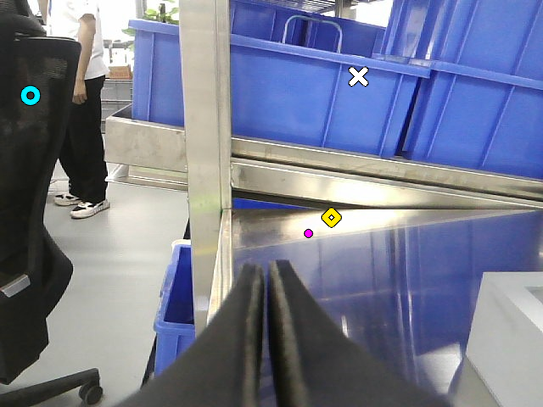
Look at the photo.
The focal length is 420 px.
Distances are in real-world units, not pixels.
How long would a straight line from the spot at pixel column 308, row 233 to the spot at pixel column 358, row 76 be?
approx. 10.8 in
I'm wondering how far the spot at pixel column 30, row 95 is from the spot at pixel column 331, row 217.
approx. 23.3 in
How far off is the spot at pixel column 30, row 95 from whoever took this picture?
approx. 30.5 in
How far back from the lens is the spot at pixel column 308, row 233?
approx. 22.2 in
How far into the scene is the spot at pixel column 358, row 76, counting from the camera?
approx. 26.1 in
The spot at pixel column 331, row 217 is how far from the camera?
approx. 24.1 in
